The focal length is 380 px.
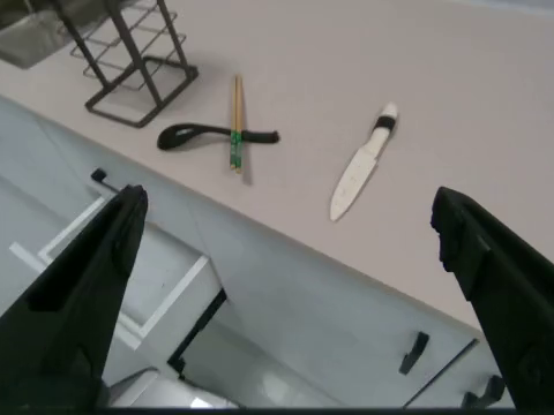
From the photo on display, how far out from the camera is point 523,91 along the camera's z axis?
1.682 ft

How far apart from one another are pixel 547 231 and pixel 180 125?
41.8cm

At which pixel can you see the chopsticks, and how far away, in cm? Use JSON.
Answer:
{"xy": [236, 104], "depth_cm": 50.6}

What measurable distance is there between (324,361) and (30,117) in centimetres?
68.0

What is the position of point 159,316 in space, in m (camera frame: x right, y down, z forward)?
(-0.198, 0.185, 0.634)

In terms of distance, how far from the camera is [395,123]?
47.1cm

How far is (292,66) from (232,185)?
247mm

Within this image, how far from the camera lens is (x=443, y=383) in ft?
1.468

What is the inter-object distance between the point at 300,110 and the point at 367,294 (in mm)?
261

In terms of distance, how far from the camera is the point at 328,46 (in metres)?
0.607

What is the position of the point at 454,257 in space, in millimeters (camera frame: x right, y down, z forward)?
(53, 15, 115)

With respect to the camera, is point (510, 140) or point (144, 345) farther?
point (144, 345)

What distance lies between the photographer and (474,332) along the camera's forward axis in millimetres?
330

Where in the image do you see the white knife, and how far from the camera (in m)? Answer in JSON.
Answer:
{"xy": [360, 173], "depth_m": 0.431}

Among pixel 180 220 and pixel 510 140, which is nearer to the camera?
pixel 510 140

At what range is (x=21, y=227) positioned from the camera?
4.575 feet

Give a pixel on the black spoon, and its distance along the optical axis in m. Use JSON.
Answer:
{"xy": [181, 138], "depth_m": 0.468}

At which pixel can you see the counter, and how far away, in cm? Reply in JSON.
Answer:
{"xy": [499, 81], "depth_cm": 52.9}

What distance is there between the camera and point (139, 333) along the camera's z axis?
611mm

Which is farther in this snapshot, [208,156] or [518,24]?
[518,24]

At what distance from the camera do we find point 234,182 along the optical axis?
44.5cm

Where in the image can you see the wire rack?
(122, 62)
